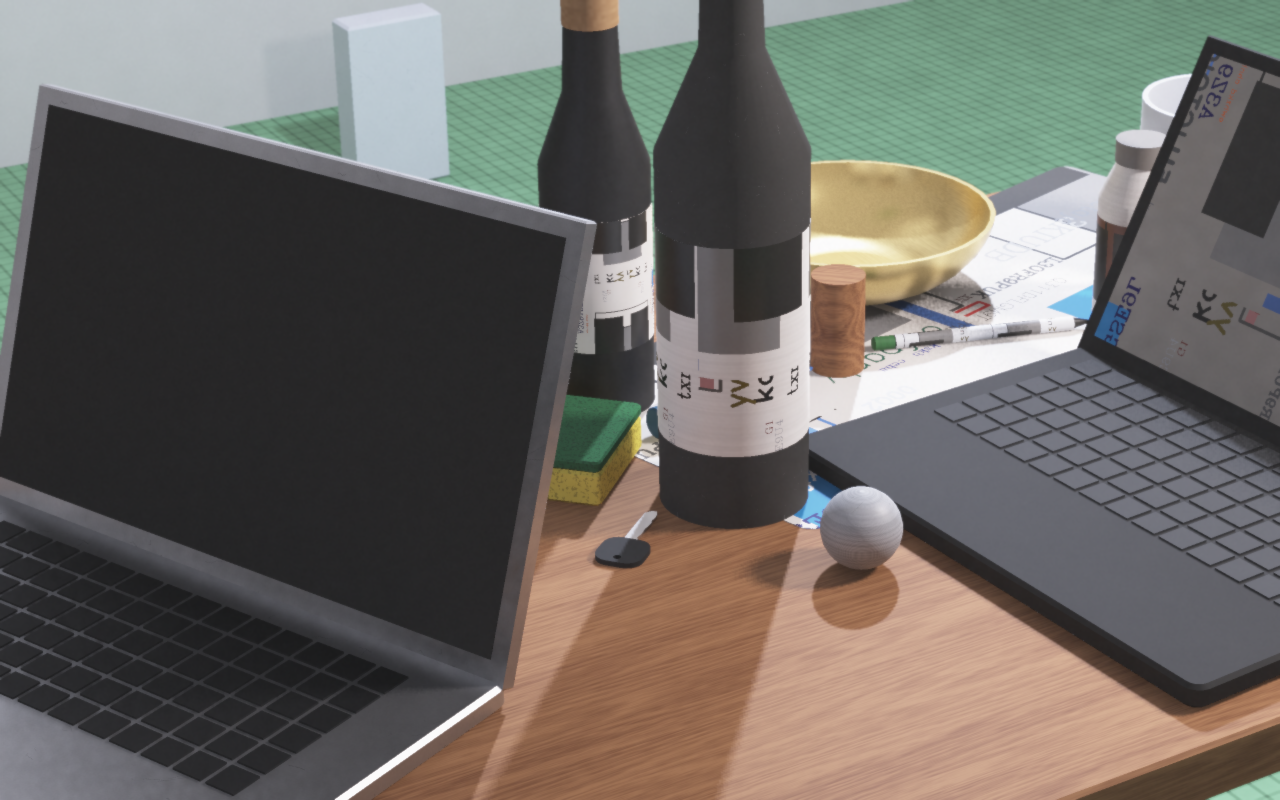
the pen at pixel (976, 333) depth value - 150 centimetres
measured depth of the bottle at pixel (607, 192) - 137 centimetres
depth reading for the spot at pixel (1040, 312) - 154 centimetres
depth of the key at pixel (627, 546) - 129 centimetres
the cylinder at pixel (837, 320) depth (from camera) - 145 centimetres
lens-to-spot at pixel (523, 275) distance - 114 centimetres
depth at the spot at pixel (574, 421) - 136 centimetres
